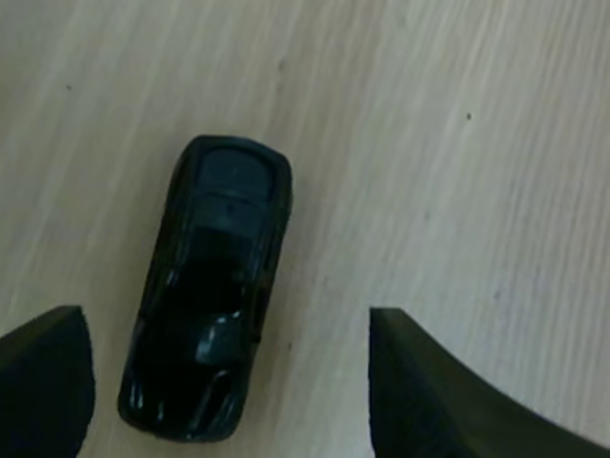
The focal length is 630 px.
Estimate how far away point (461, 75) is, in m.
0.173
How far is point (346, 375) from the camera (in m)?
0.154
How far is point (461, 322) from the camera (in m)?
0.161
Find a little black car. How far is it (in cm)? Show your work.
Pixel: (205, 288)
Endpoints: (171, 439), (244, 139)
Span in pixels = sqrt((244 - 171)^2 + (439 - 139)^2) = 309 px
Physical span: about 6.6 cm
Distance from the camera = focal length * physical span / span in pixels = 630 * 6.6 / 309 = 13.5 cm
